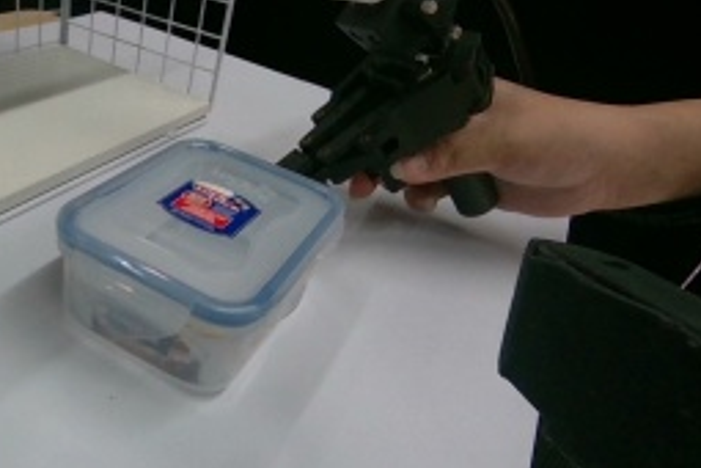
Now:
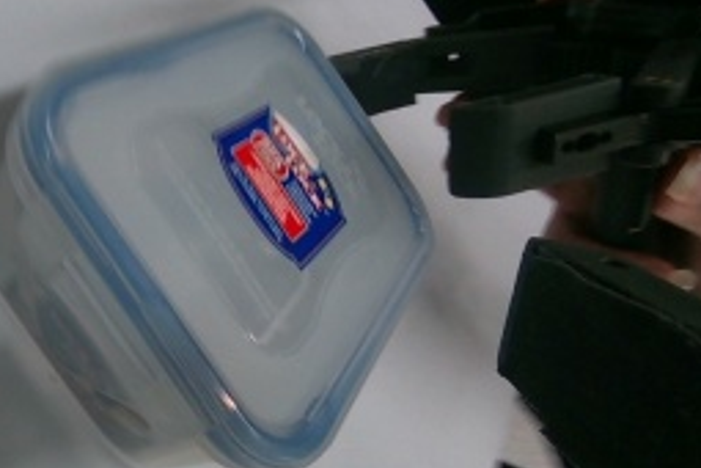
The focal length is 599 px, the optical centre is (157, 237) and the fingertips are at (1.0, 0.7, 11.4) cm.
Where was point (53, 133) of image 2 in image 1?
[70, 227]
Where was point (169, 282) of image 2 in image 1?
[144, 262]
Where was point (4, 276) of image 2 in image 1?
[89, 319]
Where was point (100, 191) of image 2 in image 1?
[98, 240]
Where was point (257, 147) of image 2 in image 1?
[187, 198]
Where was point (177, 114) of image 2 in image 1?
[136, 200]
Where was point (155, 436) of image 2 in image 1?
[194, 353]
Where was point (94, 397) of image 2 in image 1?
[159, 354]
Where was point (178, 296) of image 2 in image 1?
[154, 260]
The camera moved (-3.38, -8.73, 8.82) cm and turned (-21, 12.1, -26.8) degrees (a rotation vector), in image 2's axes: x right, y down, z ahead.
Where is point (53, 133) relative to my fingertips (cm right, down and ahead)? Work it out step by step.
In image 1: (70, 227)
Lens distortion: small
Corrected for the turn = (70, 227) rotated by (21, -12.1, 26.8) degrees = (-4, -82)
Shift in y = -82 - 133 = -215 px
Pixels from centre = -82 - 237 = -319 px
Depth = (focal length * move down - pixels from centre * move ahead) / shift = (599 * (-8.73) - (-319) * 8.82) / (-215) = (-5229.27 - (-2813.58)) / (-215) = -2415.69 / (-215) = 11.2 cm
Right of the camera = (x - centre x) * depth / focal length = (53 - 157) * 11.2 / 599 = -1.9 cm
Down from the camera = (y - centre y) * depth / focal length = (133 - 237) * 11.2 / 599 = -1.9 cm
Offset = (right, down, depth) - fingertips = (-1.9, -1.9, 11.2) - (1.0, 0.7, 11.4) = (-2.9, -2.6, -0.2) cm
Between the fingers? no
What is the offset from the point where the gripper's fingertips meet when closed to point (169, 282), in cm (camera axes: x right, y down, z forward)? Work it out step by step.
In image 1: (144, 262)
Lens distortion: small
Corrected for the turn = (144, 262) rotated by (21, -12.1, 26.8) degrees = (57, 0)
Shift in y = 0 - 282 = -282 px
Pixels from centre = 0 - 237 = -237 px
Depth = (focal length * move down - pixels from centre * move ahead) / shift = (599 * (-8.73) - (-237) * 8.82) / (-282) = (-5229.27 - (-2090.34)) / (-282) = -3138.93 / (-282) = 11.1 cm
Right of the camera = (x - centre x) * depth / focal length = (169 - 157) * 11.1 / 599 = 0.2 cm
Down from the camera = (y - centre y) * depth / focal length = (282 - 237) * 11.1 / 599 = 0.8 cm
Offset = (right, down, depth) - fingertips = (0.2, 0.8, 11.1) - (1.0, 0.7, 11.4) = (-0.8, 0.1, -0.3) cm
Between the fingers? yes
